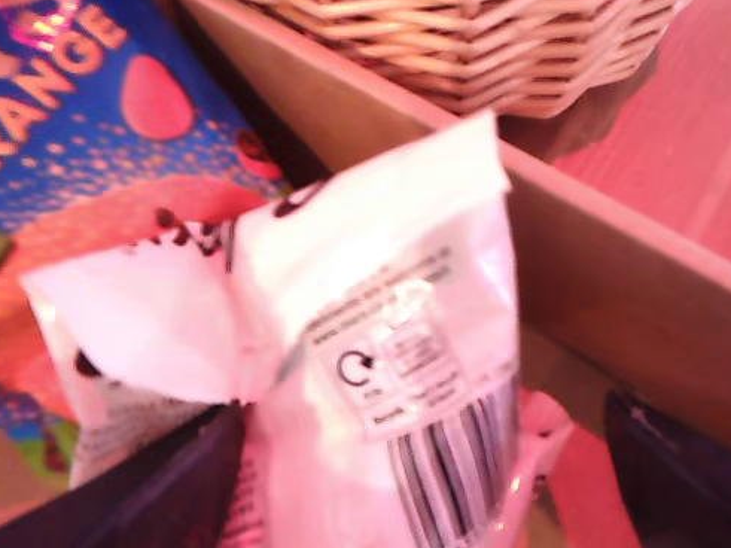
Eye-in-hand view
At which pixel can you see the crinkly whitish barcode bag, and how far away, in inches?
(361, 398), 4in
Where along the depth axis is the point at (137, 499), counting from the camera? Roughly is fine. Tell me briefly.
From the lens, the point at (137, 499) is about 4in away.
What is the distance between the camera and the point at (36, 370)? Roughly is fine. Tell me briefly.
Measured from the camera, the point at (36, 370) is 6in away.
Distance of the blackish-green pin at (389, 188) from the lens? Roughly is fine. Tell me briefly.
I can't find the blackish-green pin in this picture.
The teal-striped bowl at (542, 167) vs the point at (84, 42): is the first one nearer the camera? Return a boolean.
I don't see a teal-striped bowl.
